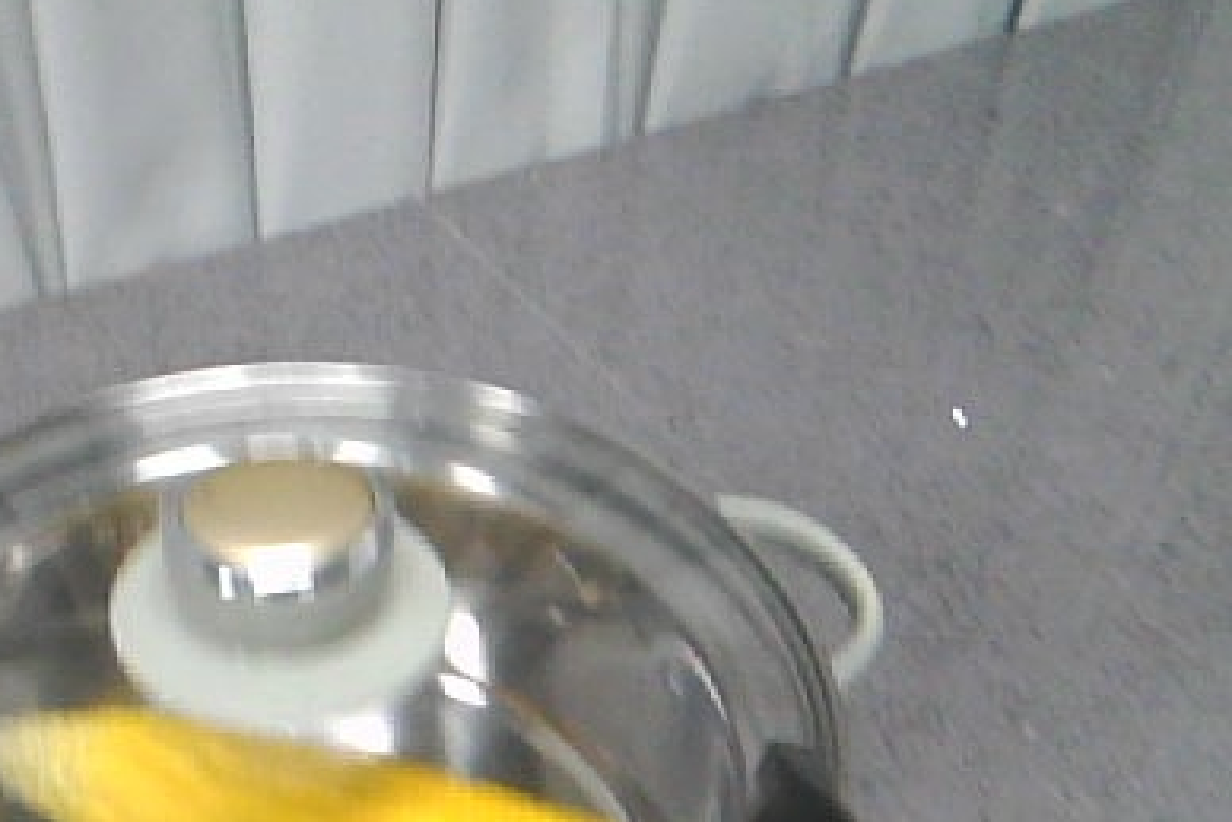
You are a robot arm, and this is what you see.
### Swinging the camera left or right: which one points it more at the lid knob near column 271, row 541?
left

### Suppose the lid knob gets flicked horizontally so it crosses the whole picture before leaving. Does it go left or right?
right

